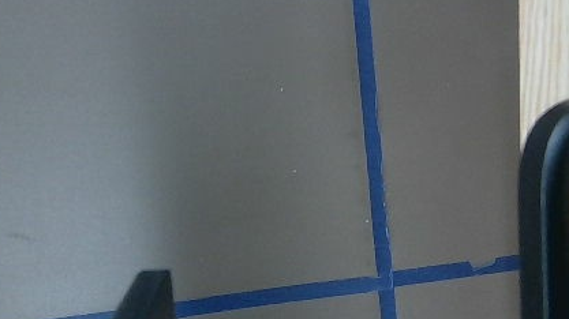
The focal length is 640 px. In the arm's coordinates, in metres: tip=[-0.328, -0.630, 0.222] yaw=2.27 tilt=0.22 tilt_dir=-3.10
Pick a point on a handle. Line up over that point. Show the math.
Handle: pixel (546, 259)
Spot straight below the gripper: (296, 186)
Offset right in the image: about 0.034 m
Offset up in the image: about 0.013 m (measured parallel to the ground, though from here the point appears below the landing spot)
Image right, in the arm's axes = (cos(yaw), sin(yaw)) = (cos(2.27), sin(2.27)) = (-0.644, 0.765)
Image up, in the arm's axes = (-sin(yaw), cos(yaw)) = (-0.765, -0.644)
Move = offset right * image right + offset up * image up = 0.034 * (-0.644, 0.765) + 0.013 * (-0.765, -0.644) = (-0.032, 0.018) m
Goal = tip + move = (-0.328, -0.630) + (-0.032, 0.018) = (-0.360, -0.612) m
Length of the move = sqrt((-0.032)^2 + 0.018^2) = 0.037 m
Lined up before moving (within 0.02 m)? 0.037 >= 0.02, so no
